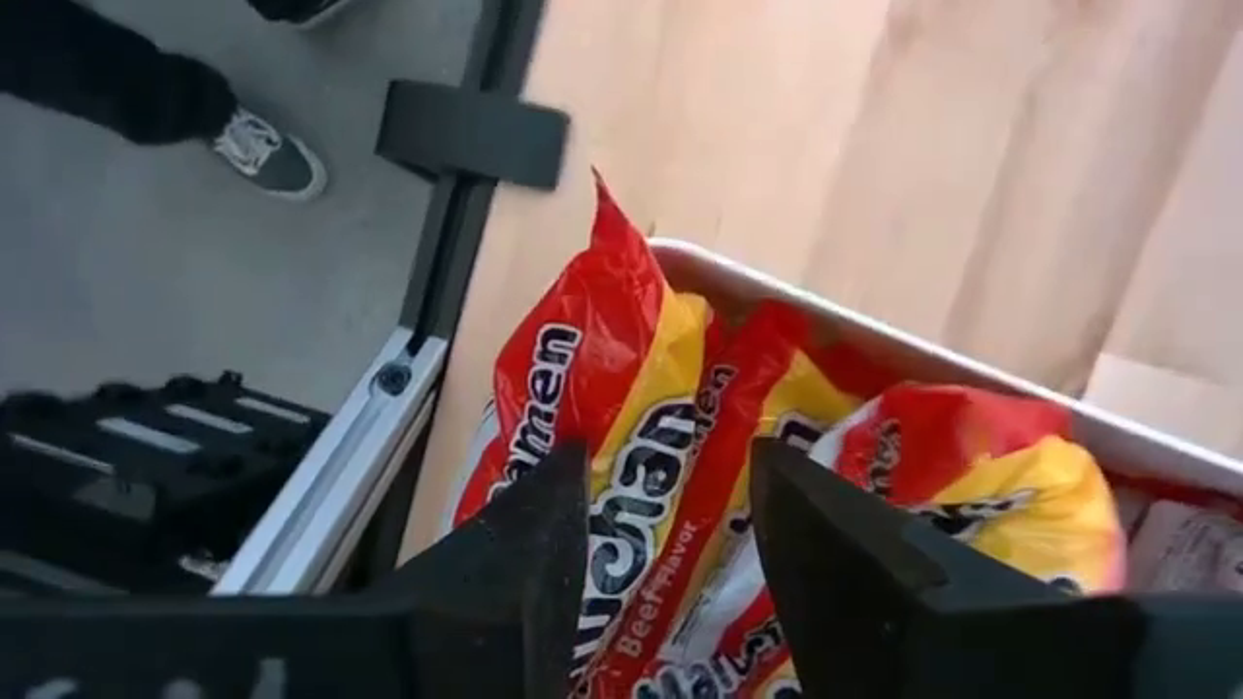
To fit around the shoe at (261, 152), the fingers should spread 86 mm.
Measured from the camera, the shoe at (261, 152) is 912 mm away.
